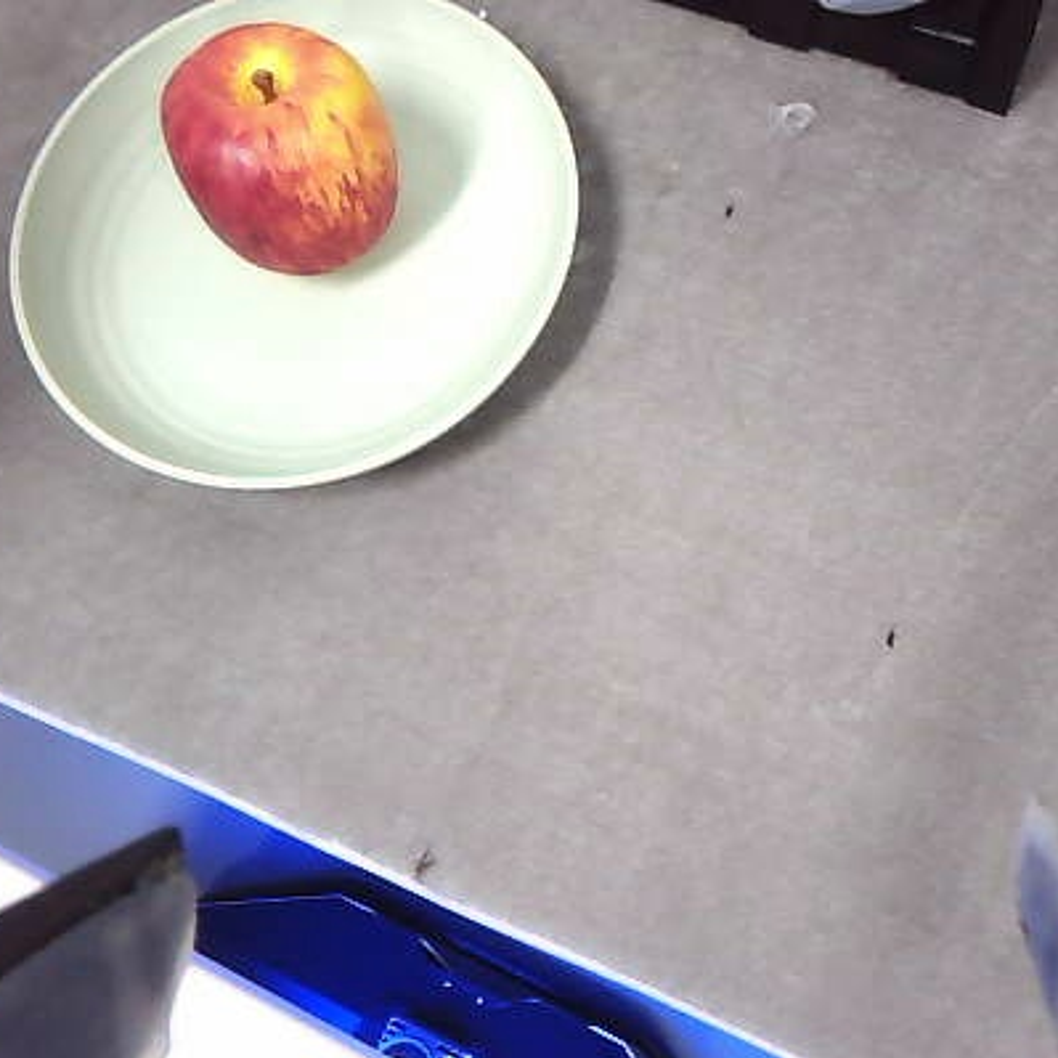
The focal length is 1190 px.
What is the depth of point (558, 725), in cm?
38.1
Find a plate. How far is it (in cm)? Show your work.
Position in the image: (216, 369)
Opposite edges: (11, 243), (571, 243)
Size in the image = 571 - 11 = 560 px
Physical size: about 19.5 cm
Distance from the camera = focal length * physical size / size in the image = 1190 * 19.5 / 560 = 41.4 cm
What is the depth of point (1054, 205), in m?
0.42
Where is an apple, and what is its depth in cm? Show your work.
Position in the image: (274, 131)
Opposite edges: (188, 195), (380, 99)
Size in the image = sqrt((380 - 188)^2 + (195 - 99)^2) = 215 px
Physical size: about 6.9 cm
Distance from the camera = focal length * physical size / size in the image = 1190 * 6.9 / 215 = 38.2 cm
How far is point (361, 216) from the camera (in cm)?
39.8
